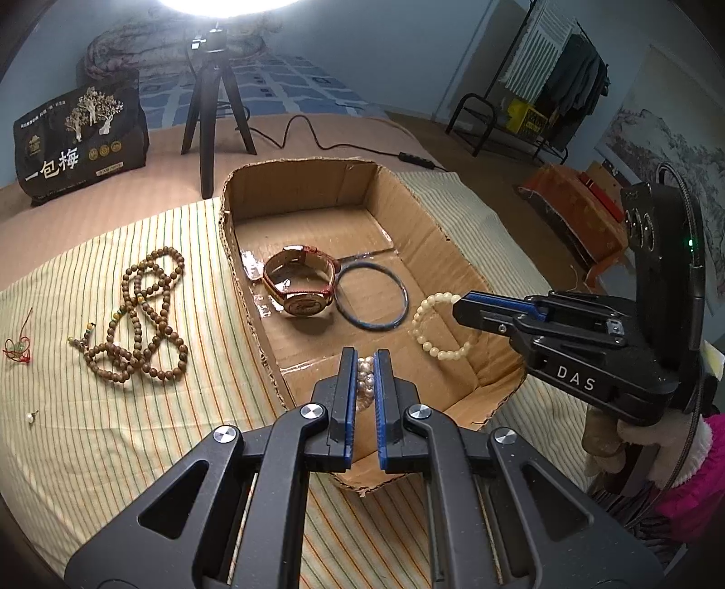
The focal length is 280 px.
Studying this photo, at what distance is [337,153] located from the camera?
15.86 inches

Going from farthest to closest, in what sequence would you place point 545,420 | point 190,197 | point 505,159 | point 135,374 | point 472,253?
point 505,159
point 472,253
point 190,197
point 545,420
point 135,374

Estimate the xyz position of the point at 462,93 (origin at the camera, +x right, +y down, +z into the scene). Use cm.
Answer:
(75.9, -147.5, 167.1)

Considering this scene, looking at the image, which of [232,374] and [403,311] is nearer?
[232,374]

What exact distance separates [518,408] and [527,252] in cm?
103.7

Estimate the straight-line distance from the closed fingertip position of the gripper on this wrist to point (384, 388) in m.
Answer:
0.040

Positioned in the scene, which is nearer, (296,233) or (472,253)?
(296,233)

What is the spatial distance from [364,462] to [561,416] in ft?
0.777

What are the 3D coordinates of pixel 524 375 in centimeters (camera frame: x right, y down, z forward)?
(11.7, 6.5, 17.1)

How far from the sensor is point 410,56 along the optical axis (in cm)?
132.6

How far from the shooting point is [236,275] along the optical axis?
153 millimetres

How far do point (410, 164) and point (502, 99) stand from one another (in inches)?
82.81

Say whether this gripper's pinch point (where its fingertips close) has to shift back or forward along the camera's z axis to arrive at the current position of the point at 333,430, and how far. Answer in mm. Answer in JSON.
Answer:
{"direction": "back", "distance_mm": 58}

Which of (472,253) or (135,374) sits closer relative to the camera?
(135,374)

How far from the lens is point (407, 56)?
1324mm

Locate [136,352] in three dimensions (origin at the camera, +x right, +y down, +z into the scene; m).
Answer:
(-0.158, 0.046, 0.142)

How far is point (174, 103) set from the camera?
44.0cm

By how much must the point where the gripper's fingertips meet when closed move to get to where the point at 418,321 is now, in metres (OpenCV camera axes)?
(0.046, -0.005, 0.100)

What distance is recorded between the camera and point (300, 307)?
0.668 feet

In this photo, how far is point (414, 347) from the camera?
227mm

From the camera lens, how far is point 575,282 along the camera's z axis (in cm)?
107.0

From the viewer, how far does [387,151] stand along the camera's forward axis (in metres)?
0.462

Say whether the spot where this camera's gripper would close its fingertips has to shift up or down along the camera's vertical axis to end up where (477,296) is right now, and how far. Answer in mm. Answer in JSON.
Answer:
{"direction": "up", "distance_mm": 28}

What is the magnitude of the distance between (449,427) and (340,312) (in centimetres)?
16.5

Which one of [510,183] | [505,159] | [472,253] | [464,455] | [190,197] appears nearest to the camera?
[464,455]

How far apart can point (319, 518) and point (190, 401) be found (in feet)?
0.382

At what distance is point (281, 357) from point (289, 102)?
61.1 cm
